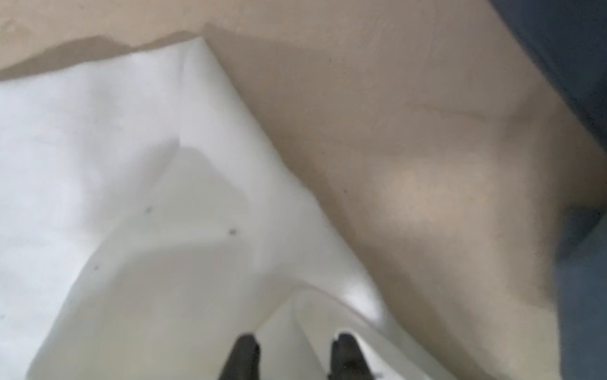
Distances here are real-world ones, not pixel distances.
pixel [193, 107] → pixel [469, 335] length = 10.6 cm
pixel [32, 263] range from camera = 14.9 cm
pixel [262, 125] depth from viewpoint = 14.5 cm
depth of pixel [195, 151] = 14.1 cm
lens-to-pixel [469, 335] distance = 15.6 cm
